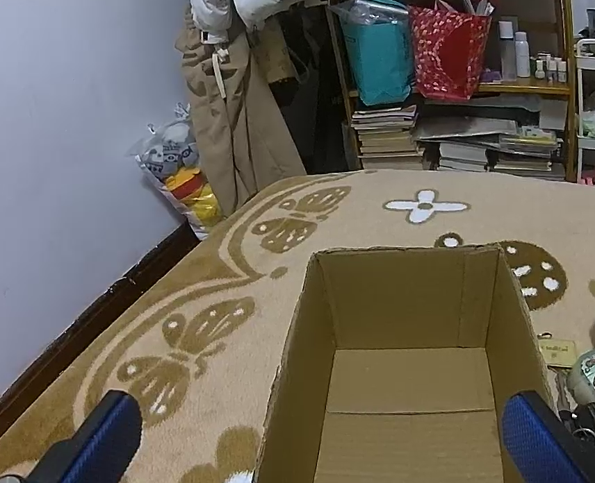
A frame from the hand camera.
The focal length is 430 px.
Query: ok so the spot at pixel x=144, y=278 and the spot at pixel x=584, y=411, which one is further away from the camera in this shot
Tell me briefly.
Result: Farther: the spot at pixel x=144, y=278
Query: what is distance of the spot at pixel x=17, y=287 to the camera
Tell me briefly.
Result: Estimated at 991 millimetres.
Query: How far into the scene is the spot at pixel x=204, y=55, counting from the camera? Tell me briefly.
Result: Looks like 1145 millimetres.
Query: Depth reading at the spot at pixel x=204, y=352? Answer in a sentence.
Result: The depth is 423 millimetres.
